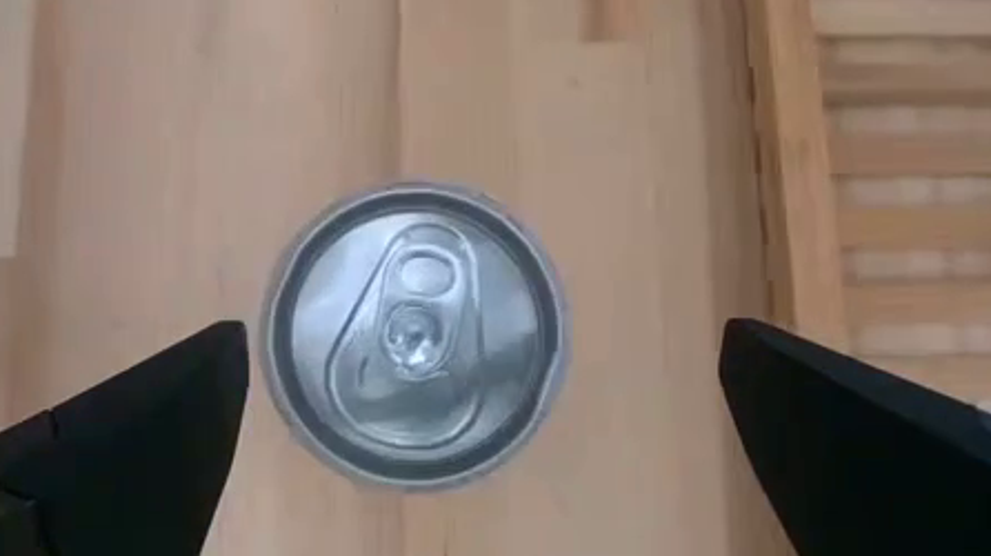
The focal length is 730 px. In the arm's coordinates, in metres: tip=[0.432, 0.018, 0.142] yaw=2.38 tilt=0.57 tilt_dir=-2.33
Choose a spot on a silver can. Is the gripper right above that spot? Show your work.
Silver can: pixel (414, 314)
Spot straight below the gripper: (480, 352)
Error right in the image ≈ -0.013 m
Error up in the image ≈ 0.007 m
Image right, in the arm's axes = (cos(yaw), sin(yaw)) = (cos(2.38), sin(2.38)) = (-0.724, 0.690)
Image up, in the arm's axes = (-sin(yaw), cos(yaw)) = (-0.690, -0.724)
Move = error right × image right + error up × image up = -0.013 × (-0.724, 0.690) + 0.007 × (-0.690, -0.724) = (0.005, -0.014) m
Goal = tip + move = (0.432, 0.018) + (0.005, -0.014) = (0.437, 0.004) m
Length of the move = √(0.005² + (-0.014)²) = 0.015 m
Lined up (within 0.02 m)? 0.015 < 0.02, so yes
